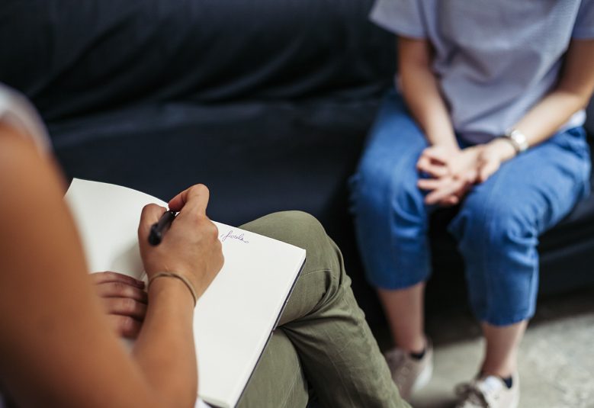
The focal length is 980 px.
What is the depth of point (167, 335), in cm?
108.8
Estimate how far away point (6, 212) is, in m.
0.92
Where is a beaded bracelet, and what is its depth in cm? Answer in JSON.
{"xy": [180, 278], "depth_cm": 114.1}
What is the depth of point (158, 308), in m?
1.11
